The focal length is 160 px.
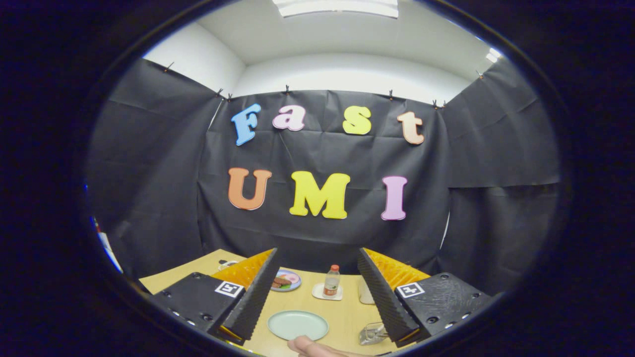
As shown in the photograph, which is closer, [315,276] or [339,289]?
[339,289]

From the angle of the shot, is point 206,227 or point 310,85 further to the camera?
point 310,85

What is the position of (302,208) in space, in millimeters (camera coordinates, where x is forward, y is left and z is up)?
(961, 117, -187)

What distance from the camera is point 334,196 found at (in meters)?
0.958

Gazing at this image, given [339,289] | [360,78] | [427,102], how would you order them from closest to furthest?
[339,289] → [427,102] → [360,78]

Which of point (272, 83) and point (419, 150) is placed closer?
point (419, 150)

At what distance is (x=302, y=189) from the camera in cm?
97.8

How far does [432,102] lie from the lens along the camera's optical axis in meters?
0.998

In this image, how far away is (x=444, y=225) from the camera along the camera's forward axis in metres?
0.785

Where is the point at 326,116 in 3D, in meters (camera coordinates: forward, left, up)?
(1.064, -0.033, 0.546)

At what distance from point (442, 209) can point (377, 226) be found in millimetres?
466

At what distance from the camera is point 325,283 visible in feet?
1.698

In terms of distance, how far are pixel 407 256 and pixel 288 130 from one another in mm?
1277

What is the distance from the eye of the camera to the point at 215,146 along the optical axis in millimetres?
976

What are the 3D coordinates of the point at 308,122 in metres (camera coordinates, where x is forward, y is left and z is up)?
(1.063, 0.098, 0.490)

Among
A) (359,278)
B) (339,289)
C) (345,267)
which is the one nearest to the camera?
(339,289)

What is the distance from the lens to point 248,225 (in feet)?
3.104

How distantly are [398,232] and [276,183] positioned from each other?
34.06 inches

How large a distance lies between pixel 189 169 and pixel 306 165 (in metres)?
0.866

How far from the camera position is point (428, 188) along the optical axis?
87.3cm

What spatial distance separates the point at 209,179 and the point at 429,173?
1.528 m

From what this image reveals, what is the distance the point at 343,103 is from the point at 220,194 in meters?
1.184

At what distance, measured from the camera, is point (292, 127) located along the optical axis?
3.467 ft
